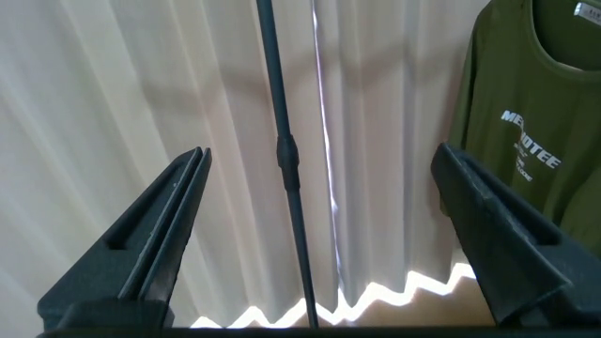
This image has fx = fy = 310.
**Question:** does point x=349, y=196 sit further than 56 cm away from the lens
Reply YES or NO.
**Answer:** YES

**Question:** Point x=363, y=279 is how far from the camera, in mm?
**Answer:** Its depth is about 954 mm.

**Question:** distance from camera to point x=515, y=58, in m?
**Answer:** 0.474 m from the camera.

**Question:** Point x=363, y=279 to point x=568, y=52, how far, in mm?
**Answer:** ~761 mm

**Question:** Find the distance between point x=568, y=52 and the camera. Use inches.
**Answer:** Maybe 16.0 in.

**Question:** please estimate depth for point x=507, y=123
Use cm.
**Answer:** It's about 52.3 cm away.

